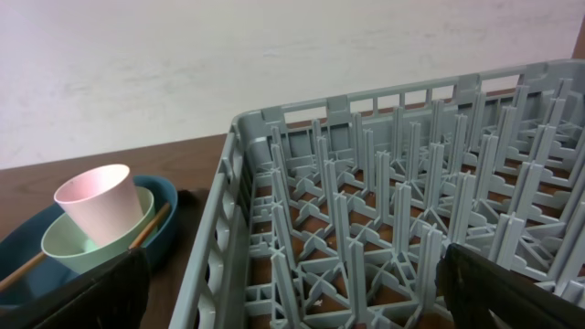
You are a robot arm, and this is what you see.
<question>Say someone nudges the pink cup straight toward the middle of the picture. Would it slide right or left?
A. right
B. left</question>
<answer>A</answer>
<question>Which way should the wrist camera pan, right or left, to bring the pink cup to the middle of the image?
A. left
B. right</question>
<answer>A</answer>
